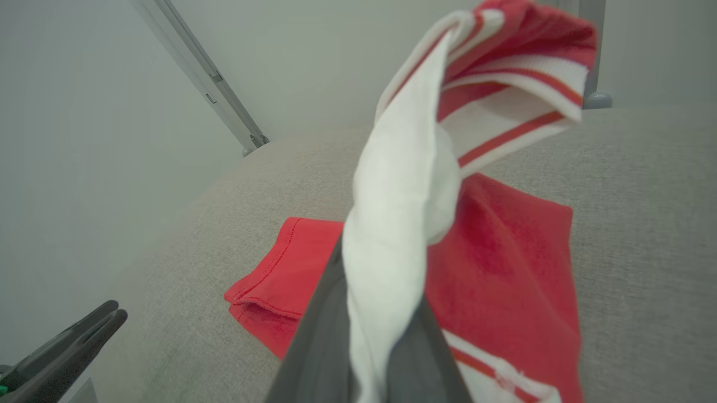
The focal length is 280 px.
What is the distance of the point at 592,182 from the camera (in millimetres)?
203

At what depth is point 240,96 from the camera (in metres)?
1.035

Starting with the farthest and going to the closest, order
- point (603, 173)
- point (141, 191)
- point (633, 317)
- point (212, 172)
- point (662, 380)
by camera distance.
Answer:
point (212, 172) > point (141, 191) > point (603, 173) > point (633, 317) > point (662, 380)

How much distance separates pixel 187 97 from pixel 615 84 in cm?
109.8

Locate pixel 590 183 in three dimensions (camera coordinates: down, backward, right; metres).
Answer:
(-0.014, -0.202, 0.172)

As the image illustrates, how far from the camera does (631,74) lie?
43.9 cm

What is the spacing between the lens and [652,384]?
0.377 ft

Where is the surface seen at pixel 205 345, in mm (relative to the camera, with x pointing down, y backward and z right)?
(128, -245, -137)

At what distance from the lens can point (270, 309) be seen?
8.52 inches

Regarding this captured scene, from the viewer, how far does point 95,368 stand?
305 millimetres

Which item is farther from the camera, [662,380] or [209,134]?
[209,134]

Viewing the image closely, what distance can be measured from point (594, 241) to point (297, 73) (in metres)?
0.832

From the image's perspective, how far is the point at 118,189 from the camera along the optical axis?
2.356 feet

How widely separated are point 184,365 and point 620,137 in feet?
1.411

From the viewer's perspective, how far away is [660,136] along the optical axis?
0.215m

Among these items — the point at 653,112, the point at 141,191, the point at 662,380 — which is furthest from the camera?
the point at 141,191

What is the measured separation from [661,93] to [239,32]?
3.238 ft

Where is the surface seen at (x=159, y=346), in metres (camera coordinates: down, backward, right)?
(0.145, -0.272, -0.200)

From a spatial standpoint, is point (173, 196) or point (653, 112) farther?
point (173, 196)

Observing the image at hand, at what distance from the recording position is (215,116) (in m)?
0.965

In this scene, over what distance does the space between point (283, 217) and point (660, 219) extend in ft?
1.058

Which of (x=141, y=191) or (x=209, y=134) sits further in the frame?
(x=209, y=134)

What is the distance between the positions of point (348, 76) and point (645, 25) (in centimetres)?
57.6
